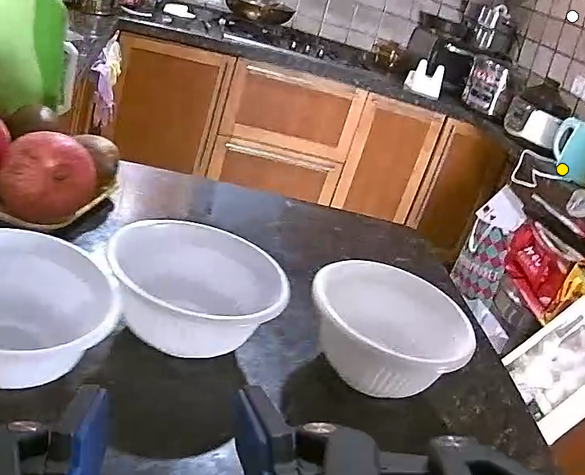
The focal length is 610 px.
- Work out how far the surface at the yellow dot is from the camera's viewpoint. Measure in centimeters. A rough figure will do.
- Roughly 217cm.
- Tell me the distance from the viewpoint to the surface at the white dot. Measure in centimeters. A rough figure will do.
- It's roughly 249cm from the lens.
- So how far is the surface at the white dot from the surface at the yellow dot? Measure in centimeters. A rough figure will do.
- The distance is about 86cm.
